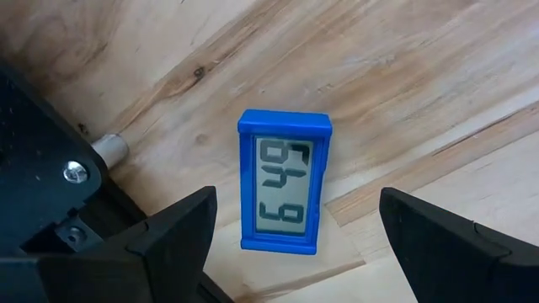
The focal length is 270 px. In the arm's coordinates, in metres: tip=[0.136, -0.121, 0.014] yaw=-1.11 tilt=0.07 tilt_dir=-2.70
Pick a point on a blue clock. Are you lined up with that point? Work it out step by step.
Blue clock: pixel (285, 137)
Spot straight below the gripper: (295, 195)
Offset right in the image ≈ -0.005 m
Offset up in the image ≈ 0.027 m
Image right, in the arm's axes = (cos(yaw), sin(yaw)) = (cos(-1.11), sin(-1.11)) = (0.445, -0.896)
Image up, in the arm's axes = (-sin(yaw), cos(yaw)) = (0.896, 0.445)
Move = offset right * image right + offset up * image up = -0.005 * (0.445, -0.896) + 0.027 * (0.896, 0.445) = (0.022, 0.016) m
New position = tip + move = (0.136, -0.121) + (0.022, 0.016) = (0.158, -0.105) m
Length of the move = sqrt(0.022^2 + 0.016^2) = 0.027 m
Lined up (within 0.02 m)? 0.027 >= 0.02, so no
